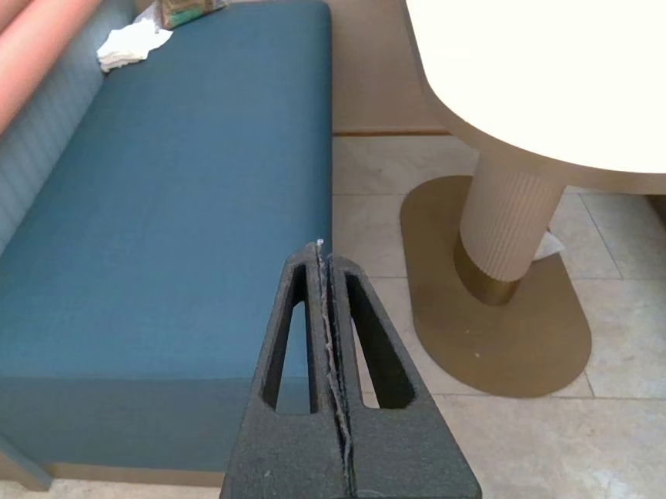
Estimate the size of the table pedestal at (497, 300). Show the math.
Real span ≈ 46.3 cm
Edges: (475, 175), (514, 395)
Span in the image = sqrt((514 - 475)^2 + (395 - 175)^2) = 223 px
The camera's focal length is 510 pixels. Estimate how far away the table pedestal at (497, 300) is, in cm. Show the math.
Distance = focal length * real span / span in the image = 510 * 46.3 / 223 = 105.9 cm
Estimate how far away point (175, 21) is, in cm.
124.2
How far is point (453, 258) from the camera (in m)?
1.252
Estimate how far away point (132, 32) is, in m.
1.188
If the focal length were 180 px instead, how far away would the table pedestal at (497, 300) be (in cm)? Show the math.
Distance = focal length * real span / span in the image = 180 * 46.3 / 223 = 37.4 cm
